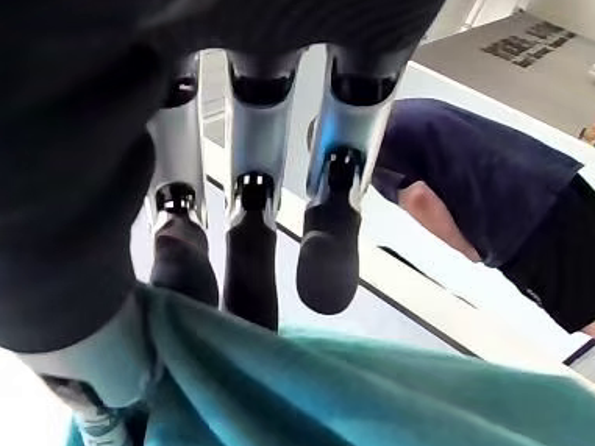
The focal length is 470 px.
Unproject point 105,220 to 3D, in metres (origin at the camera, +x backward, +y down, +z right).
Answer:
(-0.062, 0.000, -0.026)

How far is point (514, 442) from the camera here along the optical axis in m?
0.086

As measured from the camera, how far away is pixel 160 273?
116mm

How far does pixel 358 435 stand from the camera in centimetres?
8.3

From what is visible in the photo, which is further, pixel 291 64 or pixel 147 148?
pixel 291 64

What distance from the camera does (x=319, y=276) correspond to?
0.136m

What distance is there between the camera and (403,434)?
0.084 m

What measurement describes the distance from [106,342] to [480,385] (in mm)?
79

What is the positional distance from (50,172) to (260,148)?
0.093m

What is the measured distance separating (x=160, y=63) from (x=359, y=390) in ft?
0.209

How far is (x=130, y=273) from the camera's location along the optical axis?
78 mm

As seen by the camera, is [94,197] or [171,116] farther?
[171,116]

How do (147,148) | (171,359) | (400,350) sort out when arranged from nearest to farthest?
(147,148) → (171,359) → (400,350)

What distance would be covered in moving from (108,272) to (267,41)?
4.3cm

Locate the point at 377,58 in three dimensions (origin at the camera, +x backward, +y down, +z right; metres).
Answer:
(-0.091, -0.030, 0.014)

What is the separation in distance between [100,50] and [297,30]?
34mm

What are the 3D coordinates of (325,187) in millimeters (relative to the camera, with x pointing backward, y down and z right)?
(-140, -10, 8)

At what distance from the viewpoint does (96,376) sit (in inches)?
3.17

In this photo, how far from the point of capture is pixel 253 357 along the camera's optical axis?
0.087m

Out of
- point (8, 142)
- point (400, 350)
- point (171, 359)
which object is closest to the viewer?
point (8, 142)

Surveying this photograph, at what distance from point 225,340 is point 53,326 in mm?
32

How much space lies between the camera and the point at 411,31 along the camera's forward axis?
0.276ft

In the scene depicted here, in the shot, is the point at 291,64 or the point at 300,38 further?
the point at 291,64
